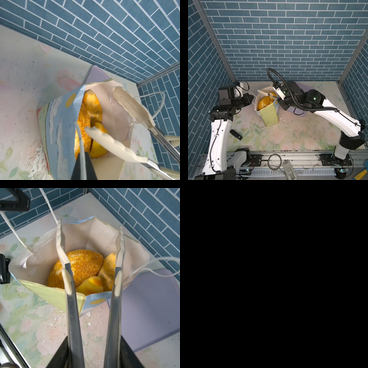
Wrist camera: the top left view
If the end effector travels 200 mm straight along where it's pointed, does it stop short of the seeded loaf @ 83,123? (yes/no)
No
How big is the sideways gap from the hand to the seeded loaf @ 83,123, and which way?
Maybe 4 mm to the right.
